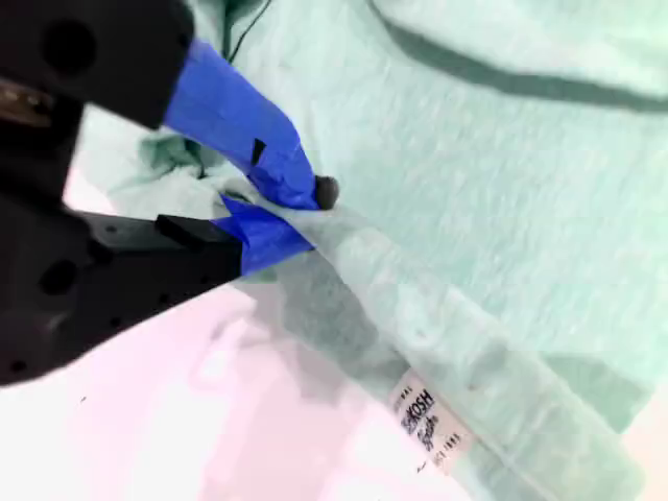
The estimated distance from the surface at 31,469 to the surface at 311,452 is 7.4 inches.
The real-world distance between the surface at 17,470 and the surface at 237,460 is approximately 6.8 inches.
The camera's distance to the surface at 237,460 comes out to 6.2 inches.
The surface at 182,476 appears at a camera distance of 6.9 inches.
